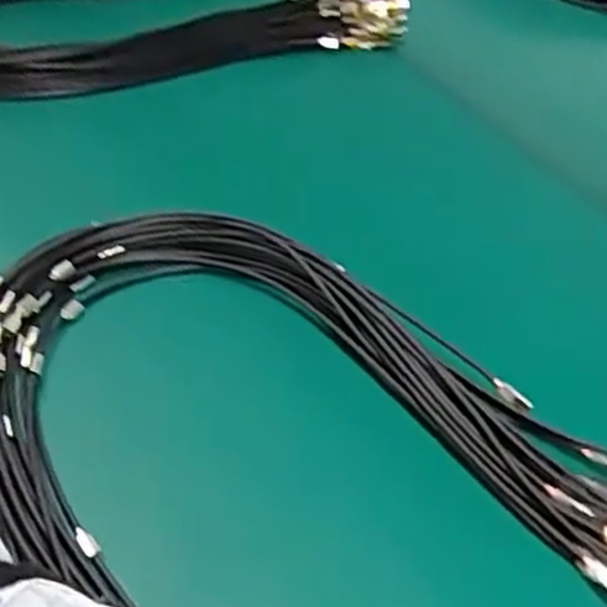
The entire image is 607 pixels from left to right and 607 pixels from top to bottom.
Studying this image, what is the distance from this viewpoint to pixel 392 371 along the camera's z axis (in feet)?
1.747

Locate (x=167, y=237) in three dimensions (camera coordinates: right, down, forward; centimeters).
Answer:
(-9.1, -4.4, 59.7)

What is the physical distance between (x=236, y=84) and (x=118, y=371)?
0.408 meters

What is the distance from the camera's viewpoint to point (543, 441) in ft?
1.632

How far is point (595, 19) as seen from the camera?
3.291 feet

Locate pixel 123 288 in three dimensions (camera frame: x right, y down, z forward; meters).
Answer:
(-0.119, -0.010, 0.590)

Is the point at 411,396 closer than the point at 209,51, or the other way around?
the point at 411,396

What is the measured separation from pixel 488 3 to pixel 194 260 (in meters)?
0.675

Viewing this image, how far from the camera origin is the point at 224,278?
0.595 metres

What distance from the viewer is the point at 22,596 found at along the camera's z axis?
0.319 meters

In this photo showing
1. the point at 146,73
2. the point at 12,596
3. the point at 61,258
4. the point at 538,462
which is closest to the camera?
the point at 12,596

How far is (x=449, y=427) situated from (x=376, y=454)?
5.9cm

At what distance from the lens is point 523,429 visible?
0.505m

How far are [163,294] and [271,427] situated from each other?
11.4cm

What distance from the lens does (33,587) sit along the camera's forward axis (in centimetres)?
32.5

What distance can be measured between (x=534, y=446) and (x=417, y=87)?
0.483m

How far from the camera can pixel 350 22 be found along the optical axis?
0.913m

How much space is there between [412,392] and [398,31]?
1.668ft

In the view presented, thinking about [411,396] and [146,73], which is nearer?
[411,396]

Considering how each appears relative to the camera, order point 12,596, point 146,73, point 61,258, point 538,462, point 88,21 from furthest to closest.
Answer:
point 88,21 → point 146,73 → point 61,258 → point 538,462 → point 12,596

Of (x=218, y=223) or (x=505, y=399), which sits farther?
(x=218, y=223)

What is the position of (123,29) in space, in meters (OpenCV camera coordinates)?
(-0.177, -0.269, 0.877)

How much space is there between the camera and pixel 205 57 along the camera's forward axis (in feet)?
2.783
